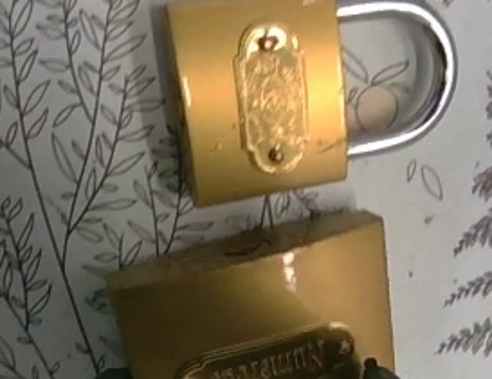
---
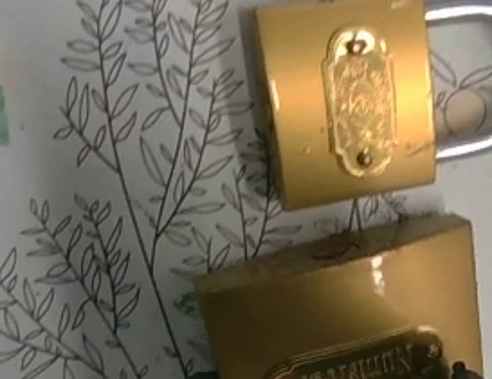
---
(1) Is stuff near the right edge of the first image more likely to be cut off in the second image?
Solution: Yes
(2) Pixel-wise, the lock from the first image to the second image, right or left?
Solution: Right
